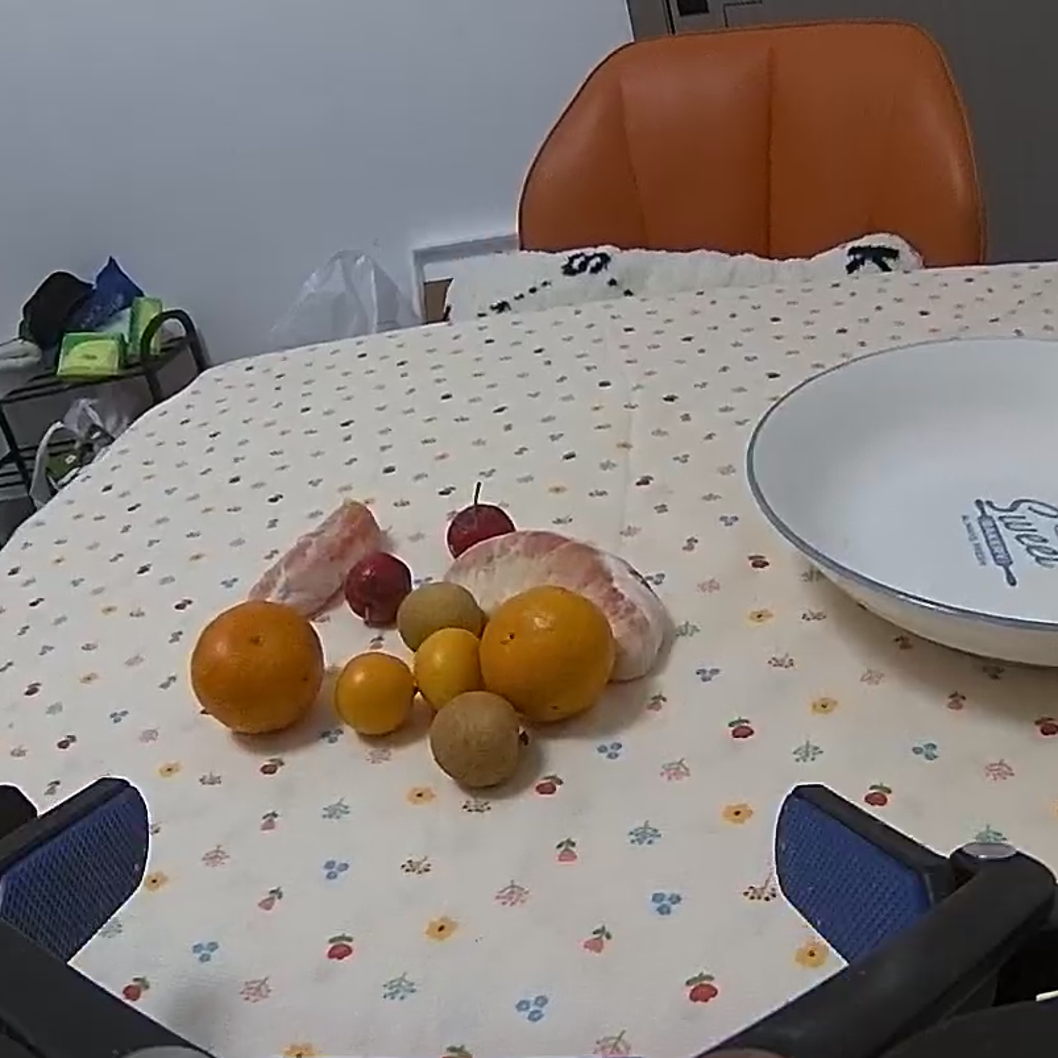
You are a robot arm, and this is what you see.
camera-frame move from the white bowl seen at 1032,501 to the flower-dotted cloth seen at 330,900: 244 millimeters left, 110 millimeters down and 72 millimeters back
Taking the small orange citrus fruit seen at 256,668 as reference, the white bowl seen at 1032,501 appears on the right side in the photo.
The flower-dotted cloth seen at 330,900 is the target; the vertical direction the small orange citrus fruit seen at 256,668 needs to travel in the image is down.
